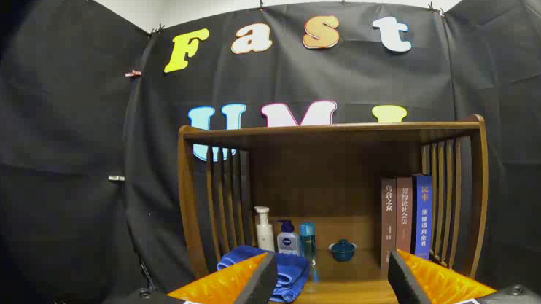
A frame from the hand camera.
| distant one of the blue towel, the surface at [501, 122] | The surface at [501, 122] |
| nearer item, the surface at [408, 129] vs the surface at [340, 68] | The surface at [408, 129] |
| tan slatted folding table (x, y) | Not in view |
